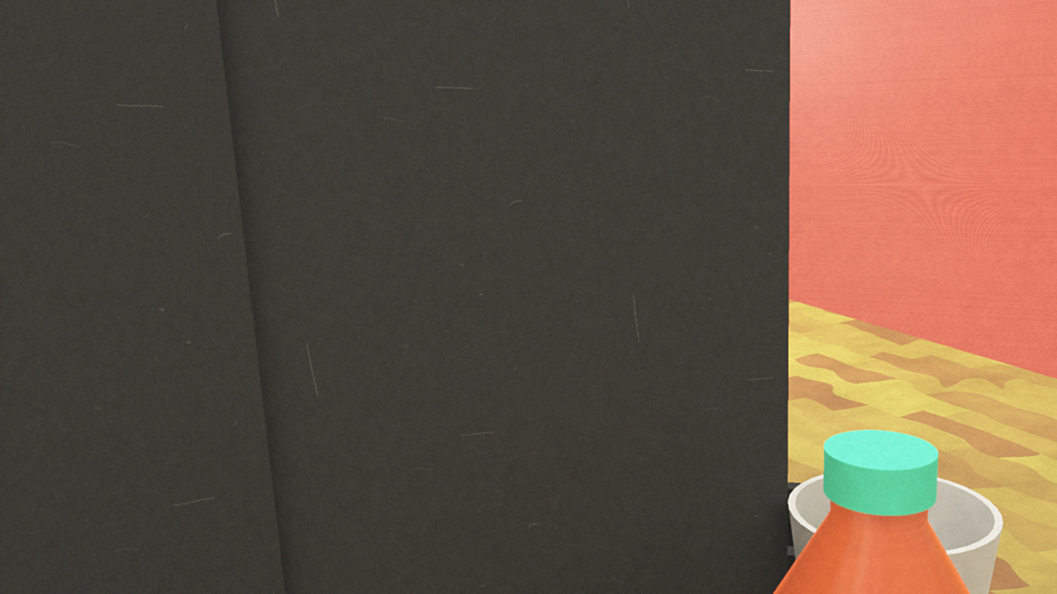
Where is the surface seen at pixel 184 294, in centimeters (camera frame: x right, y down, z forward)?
(-11.1, -0.1, 31.9)

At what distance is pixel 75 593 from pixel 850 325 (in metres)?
0.98

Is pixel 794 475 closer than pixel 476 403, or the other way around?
pixel 476 403

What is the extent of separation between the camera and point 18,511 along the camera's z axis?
29.9 cm

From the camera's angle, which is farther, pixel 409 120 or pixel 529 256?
pixel 529 256

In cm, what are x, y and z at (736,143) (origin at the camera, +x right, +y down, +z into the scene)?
(8.5, -6.3, 40.2)

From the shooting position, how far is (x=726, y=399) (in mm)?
423

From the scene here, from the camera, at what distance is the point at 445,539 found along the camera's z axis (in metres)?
0.38

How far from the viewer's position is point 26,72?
0.928 ft

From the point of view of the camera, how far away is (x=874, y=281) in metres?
3.39

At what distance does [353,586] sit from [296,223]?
0.14m

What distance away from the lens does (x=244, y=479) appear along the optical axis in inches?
13.39

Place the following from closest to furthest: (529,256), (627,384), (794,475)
(529,256) → (627,384) → (794,475)

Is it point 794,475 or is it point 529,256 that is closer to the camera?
point 529,256

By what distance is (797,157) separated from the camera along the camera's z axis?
11.196ft

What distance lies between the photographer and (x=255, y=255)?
0.34 meters

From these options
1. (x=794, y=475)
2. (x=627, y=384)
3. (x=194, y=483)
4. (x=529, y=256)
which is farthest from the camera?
(x=794, y=475)

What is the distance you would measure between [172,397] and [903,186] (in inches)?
129.28

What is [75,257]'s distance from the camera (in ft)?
0.98

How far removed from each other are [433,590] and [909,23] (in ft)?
10.53

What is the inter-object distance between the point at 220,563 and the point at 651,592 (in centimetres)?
18.5

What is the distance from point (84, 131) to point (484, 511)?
0.655 ft

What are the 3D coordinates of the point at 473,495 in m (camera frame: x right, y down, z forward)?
(-0.021, 0.077, 0.384)
